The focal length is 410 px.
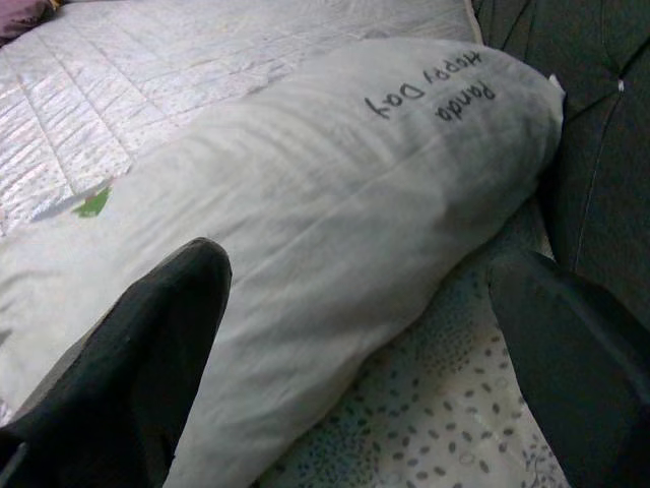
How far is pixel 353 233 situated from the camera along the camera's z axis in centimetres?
30.4

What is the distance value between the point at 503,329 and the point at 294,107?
31.5 centimetres

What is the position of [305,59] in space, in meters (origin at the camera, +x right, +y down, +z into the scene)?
(-0.044, -0.383, 0.864)

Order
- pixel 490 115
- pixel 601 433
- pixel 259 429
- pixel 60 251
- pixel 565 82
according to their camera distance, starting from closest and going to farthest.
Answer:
pixel 601 433 < pixel 259 429 < pixel 60 251 < pixel 490 115 < pixel 565 82

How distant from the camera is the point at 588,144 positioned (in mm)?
376

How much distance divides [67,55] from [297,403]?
1.127 metres

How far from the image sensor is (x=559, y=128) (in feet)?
1.436

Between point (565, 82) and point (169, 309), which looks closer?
point (169, 309)

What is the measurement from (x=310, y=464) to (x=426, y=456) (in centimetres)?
9.0

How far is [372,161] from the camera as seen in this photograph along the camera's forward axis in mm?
331

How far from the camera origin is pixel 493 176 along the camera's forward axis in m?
0.377

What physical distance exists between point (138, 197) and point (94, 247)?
51 millimetres

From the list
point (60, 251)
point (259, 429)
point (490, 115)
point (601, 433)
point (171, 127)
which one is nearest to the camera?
point (601, 433)

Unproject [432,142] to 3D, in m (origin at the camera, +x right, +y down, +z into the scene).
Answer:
(0.091, -0.084, 0.352)

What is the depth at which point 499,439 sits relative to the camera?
0.320 m

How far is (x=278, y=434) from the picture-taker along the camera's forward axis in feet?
0.864

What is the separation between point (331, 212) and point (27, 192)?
1.822ft

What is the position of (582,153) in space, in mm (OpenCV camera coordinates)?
(243, -84, 390)

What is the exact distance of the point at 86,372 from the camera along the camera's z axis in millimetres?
57

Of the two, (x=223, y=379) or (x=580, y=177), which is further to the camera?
(x=580, y=177)

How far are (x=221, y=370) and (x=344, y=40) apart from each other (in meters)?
0.849

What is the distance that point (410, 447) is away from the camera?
32.5cm

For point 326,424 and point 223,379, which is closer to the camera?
point 223,379
